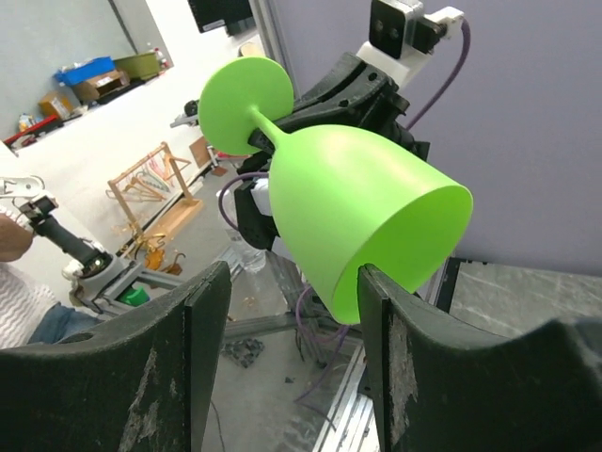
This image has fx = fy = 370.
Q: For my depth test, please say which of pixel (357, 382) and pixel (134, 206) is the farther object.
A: pixel (134, 206)
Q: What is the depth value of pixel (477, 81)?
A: about 59.8 centimeters
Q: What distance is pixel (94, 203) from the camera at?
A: about 249.1 centimeters
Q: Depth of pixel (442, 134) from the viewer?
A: about 68.0 centimeters
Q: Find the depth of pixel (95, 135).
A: about 250.1 centimeters
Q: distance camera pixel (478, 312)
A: about 68.6 centimeters
